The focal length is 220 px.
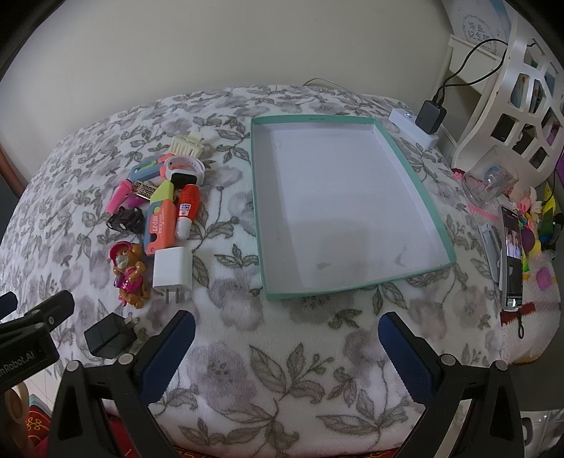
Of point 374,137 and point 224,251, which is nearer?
point 224,251

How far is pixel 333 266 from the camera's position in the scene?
0.232 meters

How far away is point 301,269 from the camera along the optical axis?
0.230 meters

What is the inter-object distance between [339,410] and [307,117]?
16.29 inches

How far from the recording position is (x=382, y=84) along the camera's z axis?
0.482m

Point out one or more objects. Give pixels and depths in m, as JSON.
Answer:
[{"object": "tray", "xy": [347, 284], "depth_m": 0.221}]

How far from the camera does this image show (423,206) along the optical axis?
10.46 inches

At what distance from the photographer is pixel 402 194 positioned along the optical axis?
290mm

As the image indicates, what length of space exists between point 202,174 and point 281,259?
0.529ft

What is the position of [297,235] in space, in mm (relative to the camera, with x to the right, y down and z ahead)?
(18, 7, 252)

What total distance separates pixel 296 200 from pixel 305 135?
147mm

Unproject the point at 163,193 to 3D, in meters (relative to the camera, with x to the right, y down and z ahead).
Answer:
(-0.152, -0.048, 0.254)

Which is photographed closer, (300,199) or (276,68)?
(300,199)

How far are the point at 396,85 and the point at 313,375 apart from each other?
0.699 metres

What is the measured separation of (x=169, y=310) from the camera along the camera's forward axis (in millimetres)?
205

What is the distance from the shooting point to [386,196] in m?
0.287

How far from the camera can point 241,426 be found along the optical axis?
142mm

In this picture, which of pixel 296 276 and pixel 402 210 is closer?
pixel 296 276
